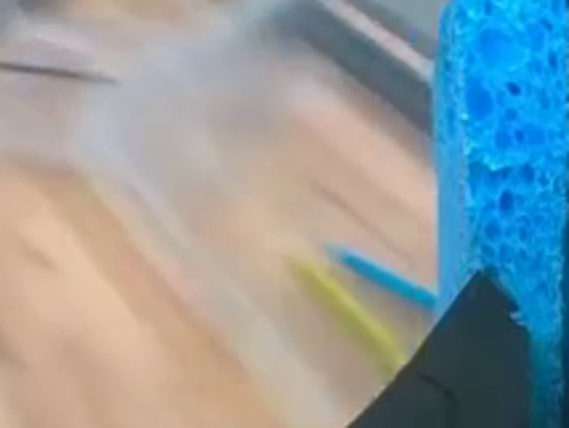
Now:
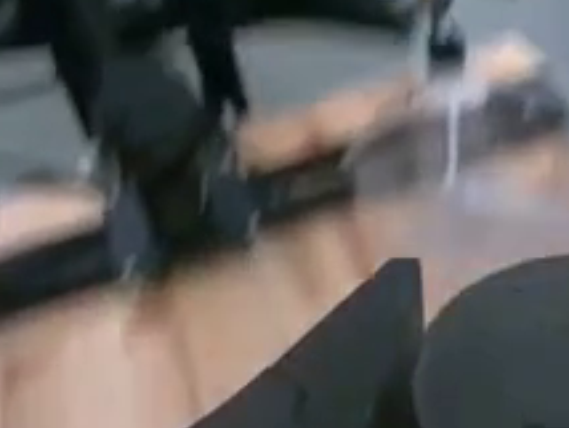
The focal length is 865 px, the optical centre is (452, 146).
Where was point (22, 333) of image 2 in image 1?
out of view
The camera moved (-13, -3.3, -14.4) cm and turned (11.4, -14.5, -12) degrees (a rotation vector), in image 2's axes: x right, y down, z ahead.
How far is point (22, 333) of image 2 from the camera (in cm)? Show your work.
Same point in image 1: out of view, so can't triangulate
Depth ≈ 69.1 cm
